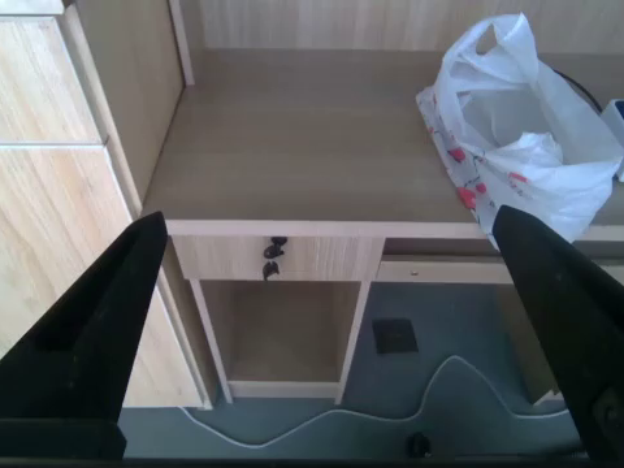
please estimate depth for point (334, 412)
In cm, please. 102.7
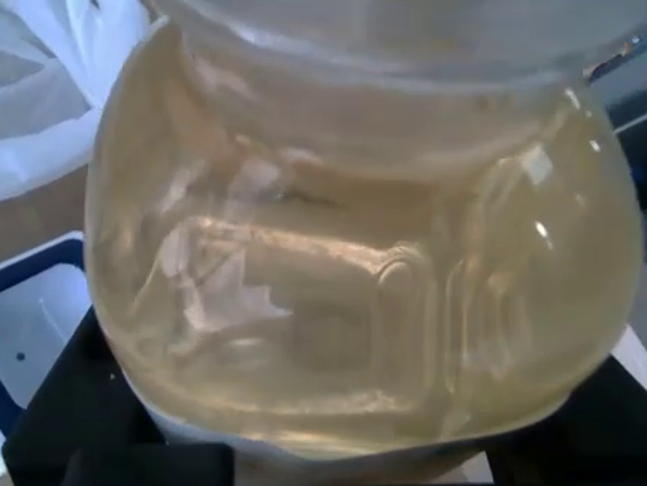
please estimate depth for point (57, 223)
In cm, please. 32.6
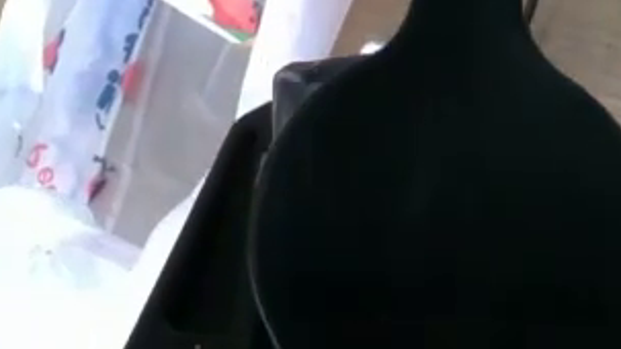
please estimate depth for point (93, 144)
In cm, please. 44.4
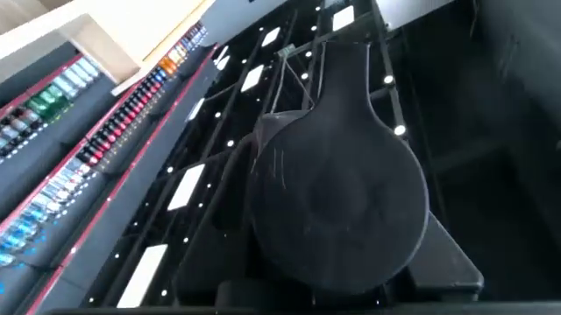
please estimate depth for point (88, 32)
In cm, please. 74.3
